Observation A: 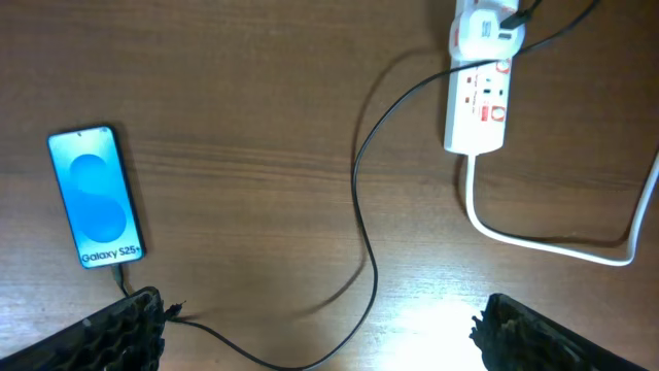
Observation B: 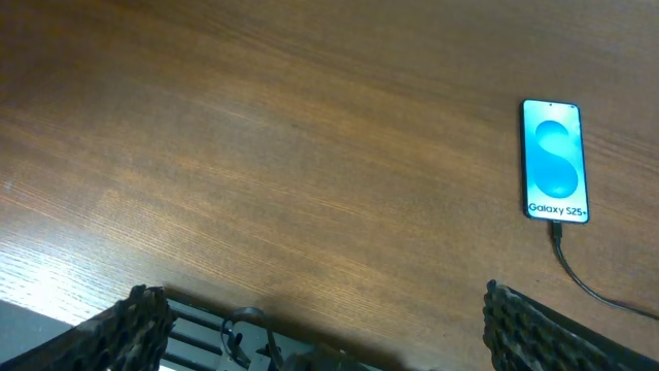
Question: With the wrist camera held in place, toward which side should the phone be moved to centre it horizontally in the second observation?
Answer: left

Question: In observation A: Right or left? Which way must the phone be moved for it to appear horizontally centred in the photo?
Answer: right

